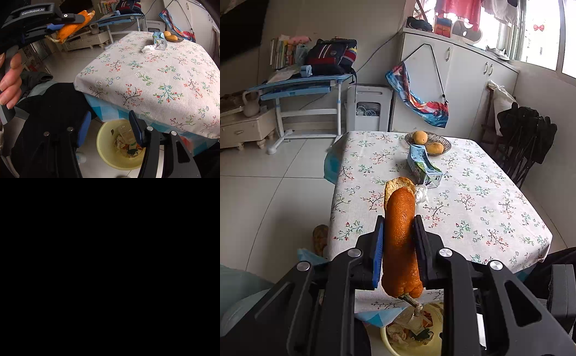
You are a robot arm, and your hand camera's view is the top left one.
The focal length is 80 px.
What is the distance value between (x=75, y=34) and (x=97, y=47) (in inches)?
32.86

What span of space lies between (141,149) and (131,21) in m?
1.307

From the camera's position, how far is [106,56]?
260 millimetres

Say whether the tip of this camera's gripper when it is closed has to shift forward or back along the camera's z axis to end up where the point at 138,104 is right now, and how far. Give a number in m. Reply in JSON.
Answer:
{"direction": "forward", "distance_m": 0.019}

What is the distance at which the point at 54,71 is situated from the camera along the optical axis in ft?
5.166

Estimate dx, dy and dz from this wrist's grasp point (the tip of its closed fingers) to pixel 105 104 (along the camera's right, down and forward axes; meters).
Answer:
(-0.013, 0.002, 0.120)

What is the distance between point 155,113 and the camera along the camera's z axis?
0.436 ft

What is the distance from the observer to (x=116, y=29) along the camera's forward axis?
1.335 metres

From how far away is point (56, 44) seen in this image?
2.800 metres

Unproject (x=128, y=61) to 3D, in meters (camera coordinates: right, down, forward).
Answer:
(0.050, -0.081, 0.211)

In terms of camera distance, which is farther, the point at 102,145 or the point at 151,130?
the point at 102,145

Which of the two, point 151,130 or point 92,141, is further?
point 92,141

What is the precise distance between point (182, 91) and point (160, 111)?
0.058m

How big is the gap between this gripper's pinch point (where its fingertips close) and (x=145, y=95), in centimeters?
6.6

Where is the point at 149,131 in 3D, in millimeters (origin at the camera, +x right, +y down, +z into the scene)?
(37, 38, 68)

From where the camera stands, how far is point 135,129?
8.3 centimetres

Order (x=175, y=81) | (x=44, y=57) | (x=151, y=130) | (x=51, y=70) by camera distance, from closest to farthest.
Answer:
(x=151, y=130) → (x=175, y=81) → (x=51, y=70) → (x=44, y=57)

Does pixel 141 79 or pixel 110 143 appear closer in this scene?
pixel 141 79

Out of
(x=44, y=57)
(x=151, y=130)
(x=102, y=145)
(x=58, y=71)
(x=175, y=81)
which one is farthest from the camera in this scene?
(x=44, y=57)

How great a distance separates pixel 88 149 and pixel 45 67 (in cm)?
302.6

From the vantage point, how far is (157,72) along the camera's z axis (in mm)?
161

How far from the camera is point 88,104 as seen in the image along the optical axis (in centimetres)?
26.5

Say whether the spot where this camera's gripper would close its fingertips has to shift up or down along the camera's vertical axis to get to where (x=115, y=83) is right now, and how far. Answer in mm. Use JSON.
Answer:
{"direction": "up", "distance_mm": 53}

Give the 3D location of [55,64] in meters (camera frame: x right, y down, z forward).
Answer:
(-1.466, -0.737, 1.867)

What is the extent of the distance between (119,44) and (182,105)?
312 millimetres

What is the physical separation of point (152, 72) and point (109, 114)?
0.180 m

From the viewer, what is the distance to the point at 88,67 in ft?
0.776
